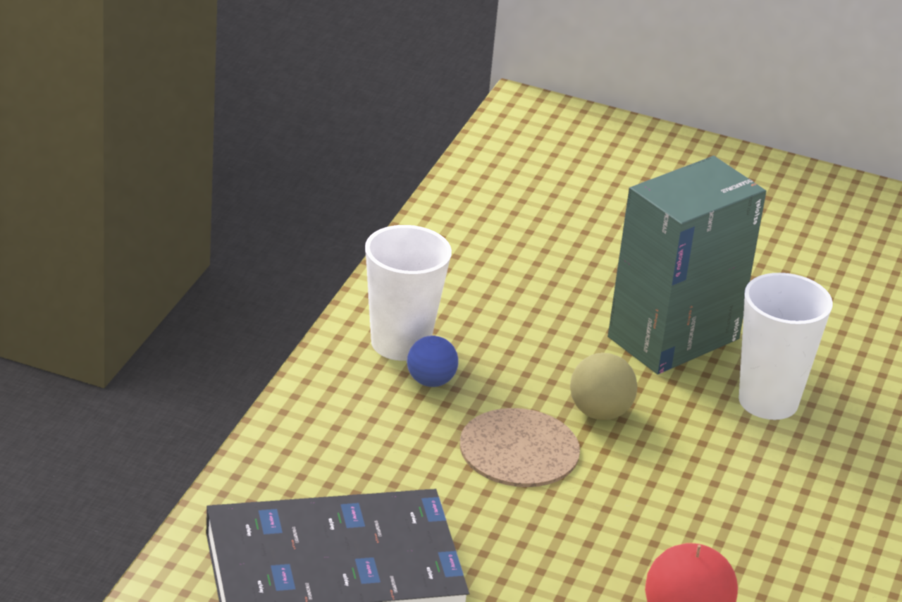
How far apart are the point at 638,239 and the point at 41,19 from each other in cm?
121.6

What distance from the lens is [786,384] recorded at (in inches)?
78.81

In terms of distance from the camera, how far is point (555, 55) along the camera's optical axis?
2424 mm

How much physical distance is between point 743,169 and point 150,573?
812 millimetres

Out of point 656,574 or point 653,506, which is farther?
point 653,506

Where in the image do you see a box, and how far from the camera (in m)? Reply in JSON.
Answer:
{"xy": [685, 263], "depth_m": 2.007}

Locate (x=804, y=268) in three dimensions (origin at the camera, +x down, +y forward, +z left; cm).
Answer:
(-2.9, 221.7, -32.3)

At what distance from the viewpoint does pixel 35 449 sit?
125.27 inches

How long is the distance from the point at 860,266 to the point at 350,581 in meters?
0.679

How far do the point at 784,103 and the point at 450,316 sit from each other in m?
0.457

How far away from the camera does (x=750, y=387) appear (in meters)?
2.016

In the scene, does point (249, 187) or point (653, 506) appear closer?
point (653, 506)

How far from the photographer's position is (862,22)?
228.5 centimetres

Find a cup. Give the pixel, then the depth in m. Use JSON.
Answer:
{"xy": [780, 342], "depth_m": 1.971}

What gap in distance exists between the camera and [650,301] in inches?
80.35

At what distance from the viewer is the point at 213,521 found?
71.64 inches

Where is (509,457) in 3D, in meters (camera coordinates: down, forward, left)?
(0.125, 1.951, -0.047)

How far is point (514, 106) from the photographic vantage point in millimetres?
2415

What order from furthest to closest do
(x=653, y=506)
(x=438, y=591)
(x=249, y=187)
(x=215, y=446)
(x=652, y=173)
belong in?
(x=249, y=187) > (x=215, y=446) > (x=652, y=173) > (x=653, y=506) > (x=438, y=591)
